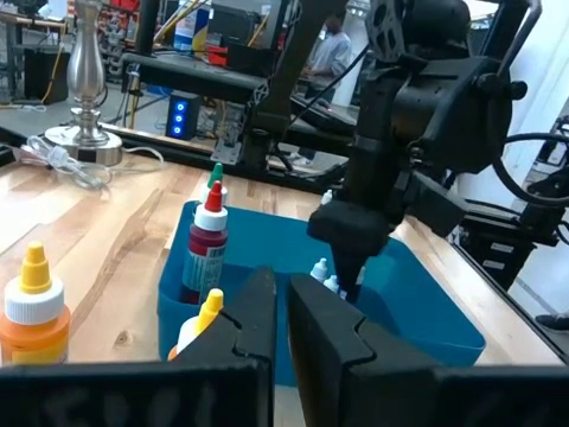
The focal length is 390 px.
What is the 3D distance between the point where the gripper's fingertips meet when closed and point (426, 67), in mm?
241

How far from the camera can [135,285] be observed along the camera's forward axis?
0.382 metres

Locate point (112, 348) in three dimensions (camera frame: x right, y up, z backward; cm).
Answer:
(-14.2, -11.1, -30.2)

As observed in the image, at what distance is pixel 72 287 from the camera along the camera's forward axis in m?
0.353

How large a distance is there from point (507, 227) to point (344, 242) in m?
0.647

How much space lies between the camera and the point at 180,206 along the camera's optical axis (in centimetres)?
56.5

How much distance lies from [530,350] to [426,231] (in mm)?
289

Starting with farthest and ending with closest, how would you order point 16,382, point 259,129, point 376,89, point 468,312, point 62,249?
point 259,129, point 468,312, point 62,249, point 376,89, point 16,382

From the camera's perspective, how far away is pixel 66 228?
0.440 metres

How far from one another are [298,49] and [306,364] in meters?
0.645

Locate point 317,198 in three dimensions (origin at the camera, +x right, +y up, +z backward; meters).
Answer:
(0.062, 0.029, -0.762)

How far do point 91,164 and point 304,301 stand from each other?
63.8 centimetres

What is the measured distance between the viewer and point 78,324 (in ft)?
1.037

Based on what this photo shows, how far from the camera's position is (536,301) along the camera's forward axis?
2.122 meters

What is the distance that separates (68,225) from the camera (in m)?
0.443

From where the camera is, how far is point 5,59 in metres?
3.491

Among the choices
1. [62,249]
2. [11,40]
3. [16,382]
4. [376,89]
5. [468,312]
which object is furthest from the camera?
[11,40]

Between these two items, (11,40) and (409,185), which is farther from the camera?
(11,40)

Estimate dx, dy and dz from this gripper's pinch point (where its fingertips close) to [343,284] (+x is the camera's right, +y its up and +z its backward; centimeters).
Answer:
(5.1, -4.3, -23.9)

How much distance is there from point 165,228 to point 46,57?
13.201 feet

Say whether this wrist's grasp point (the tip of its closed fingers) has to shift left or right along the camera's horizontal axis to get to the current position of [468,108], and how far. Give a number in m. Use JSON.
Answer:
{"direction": "right", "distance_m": 0.121}

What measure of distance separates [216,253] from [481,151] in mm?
219

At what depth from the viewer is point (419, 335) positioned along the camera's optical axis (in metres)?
0.400

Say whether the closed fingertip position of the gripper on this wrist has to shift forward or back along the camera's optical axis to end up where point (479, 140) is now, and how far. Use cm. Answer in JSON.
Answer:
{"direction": "forward", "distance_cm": 16.4}

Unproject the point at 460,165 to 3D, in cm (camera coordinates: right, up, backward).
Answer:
(12.0, 3.3, -27.6)

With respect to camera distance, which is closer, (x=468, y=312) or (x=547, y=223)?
(x=468, y=312)

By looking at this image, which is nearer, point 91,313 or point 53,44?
point 91,313
